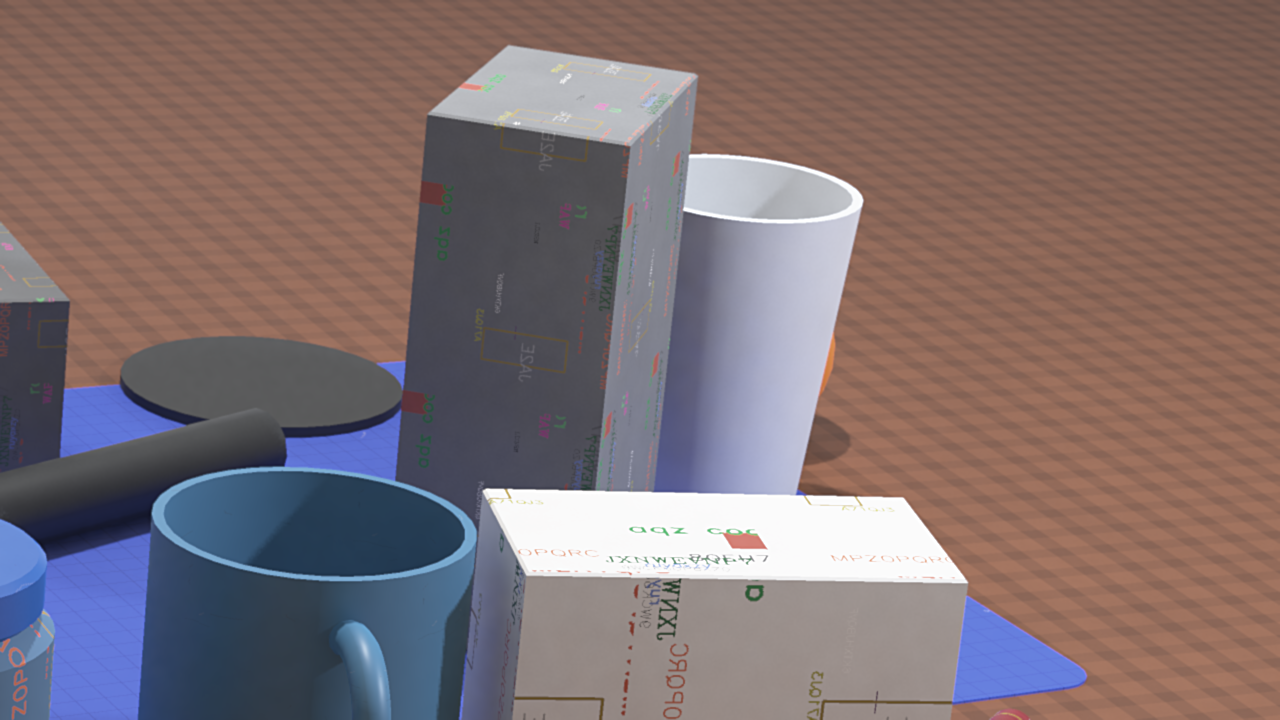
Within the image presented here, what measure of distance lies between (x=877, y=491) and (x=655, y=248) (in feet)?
0.664

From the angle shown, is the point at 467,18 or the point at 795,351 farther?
the point at 467,18

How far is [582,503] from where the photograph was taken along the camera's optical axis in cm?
122.8

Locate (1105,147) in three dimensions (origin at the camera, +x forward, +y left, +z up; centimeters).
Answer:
(198.8, -20.6, 9.4)

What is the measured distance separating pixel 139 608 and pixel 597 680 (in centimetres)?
20.9

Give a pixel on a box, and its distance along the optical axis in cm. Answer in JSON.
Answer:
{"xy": [544, 278], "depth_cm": 129.7}

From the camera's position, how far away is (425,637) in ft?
3.837

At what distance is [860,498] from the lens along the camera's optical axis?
4.116 ft

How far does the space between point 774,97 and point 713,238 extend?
0.617m

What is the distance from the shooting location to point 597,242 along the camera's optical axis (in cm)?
129.0

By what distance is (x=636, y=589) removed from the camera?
1.180 meters

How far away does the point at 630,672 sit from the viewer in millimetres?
1188

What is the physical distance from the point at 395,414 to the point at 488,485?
0.223m

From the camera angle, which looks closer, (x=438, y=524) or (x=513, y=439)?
(x=438, y=524)

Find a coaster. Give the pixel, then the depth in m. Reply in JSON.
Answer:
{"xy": [264, 382], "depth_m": 1.544}

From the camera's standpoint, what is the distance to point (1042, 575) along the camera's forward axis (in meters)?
1.451

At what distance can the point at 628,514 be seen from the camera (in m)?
1.223

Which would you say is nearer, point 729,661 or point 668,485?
point 729,661

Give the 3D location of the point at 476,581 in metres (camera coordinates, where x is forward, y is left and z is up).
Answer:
(1.236, 0.045, -0.061)
